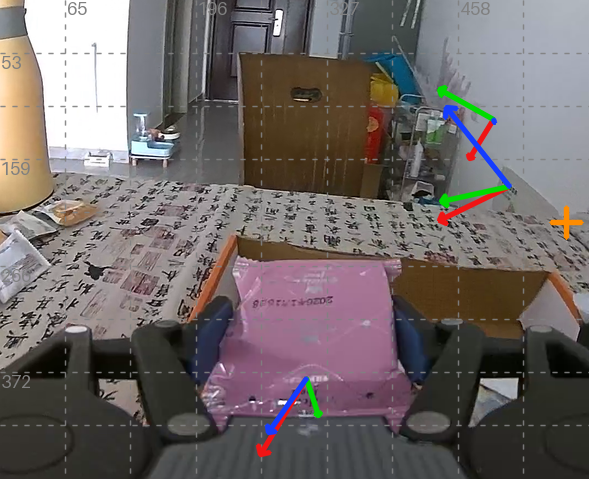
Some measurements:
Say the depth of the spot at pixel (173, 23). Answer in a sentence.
From where the picture was taken, the spot at pixel (173, 23) is about 322 cm away.
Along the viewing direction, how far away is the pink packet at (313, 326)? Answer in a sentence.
The range from the camera to the pink packet at (313, 326) is 13 cm.
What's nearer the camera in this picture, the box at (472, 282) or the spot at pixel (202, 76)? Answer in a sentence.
Between the box at (472, 282) and the spot at pixel (202, 76), the one more in the foreground is the box at (472, 282).
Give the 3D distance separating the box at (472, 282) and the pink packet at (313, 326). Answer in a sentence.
The estimated distance from the pink packet at (313, 326) to the box at (472, 282) is 29 cm.
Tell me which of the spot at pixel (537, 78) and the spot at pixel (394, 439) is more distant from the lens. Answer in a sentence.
As for the spot at pixel (537, 78) and the spot at pixel (394, 439), the farther away is the spot at pixel (537, 78).
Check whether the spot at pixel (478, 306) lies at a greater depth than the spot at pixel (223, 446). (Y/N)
Y.
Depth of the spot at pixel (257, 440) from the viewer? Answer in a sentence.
Along the camera's viewing axis, the spot at pixel (257, 440) is 6 cm out.
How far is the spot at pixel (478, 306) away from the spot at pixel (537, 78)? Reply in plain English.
Straight-line distance, the spot at pixel (478, 306) to the spot at pixel (537, 78): 126 cm.
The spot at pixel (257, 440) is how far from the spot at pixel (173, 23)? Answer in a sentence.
The Euclidean distance from the spot at pixel (173, 23) to the spot at pixel (257, 440) measures 387 cm.
